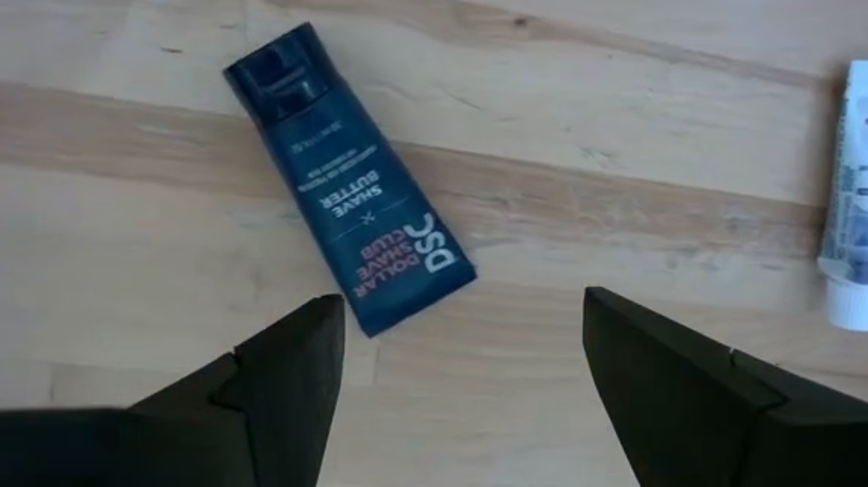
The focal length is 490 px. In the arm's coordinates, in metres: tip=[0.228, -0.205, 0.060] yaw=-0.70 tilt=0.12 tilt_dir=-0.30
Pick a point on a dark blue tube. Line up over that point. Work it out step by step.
Dark blue tube: pixel (351, 182)
Going straight down, the gripper lands at: (427, 224)
Offset right in the image: about -0.023 m
Offset up in the image: about 0.017 m
Image right, in the arm's axes = (cos(yaw), sin(yaw)) = (cos(-0.70), sin(-0.70)) = (0.765, -0.644)
Image up, in the arm's axes = (-sin(yaw), cos(yaw)) = (0.644, 0.765)
Move = offset right * image right + offset up * image up = -0.023 * (0.765, -0.644) + 0.017 * (0.644, 0.765) = (-0.007, 0.028) m
Target = tip + move = (0.228, -0.205) + (-0.007, 0.028) = (0.221, -0.177) m
Length of the move = sqrt((-0.007)^2 + 0.028^2) = 0.029 m
Lined up to begin with (within 0.02 m)? 0.029 >= 0.02, so no
